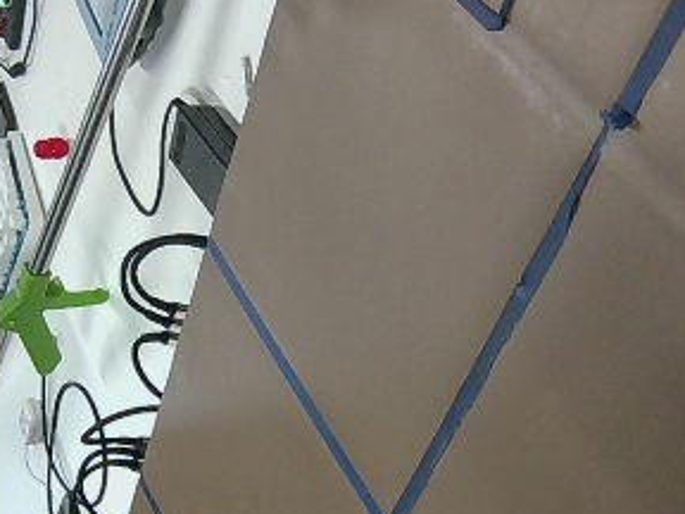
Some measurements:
(1) Who is nearer to the camera, the point at (x=267, y=489) or the point at (x=552, y=455)?
Solution: The point at (x=552, y=455).
(2) Which is nearer in depth, the point at (x=350, y=255) or the point at (x=22, y=296)?
Solution: The point at (x=350, y=255).
(3) farther from camera: the point at (x=117, y=386) than the point at (x=357, y=317)?
Solution: Yes.
(4) Between the point at (x=22, y=296) and the point at (x=350, y=255), what's the distance? Roughly is fine. Don't use digits.
Solution: Five hundred twelve millimetres.
(5) how far is it the point at (x=288, y=74) to the point at (x=267, y=489)
Roughly is fine. Don't use digits.
Solution: Two hundred fifty-two millimetres.
(6) How far do you reckon the point at (x=117, y=386) is from the point at (x=357, y=317)? Roughly is fine. Don't use digits.
Solution: Five hundred fifty-five millimetres.
(7) Depth reading at the point at (x=288, y=74)? Roughly is fine. Don't use digits.
Solution: Six hundred fifteen millimetres.
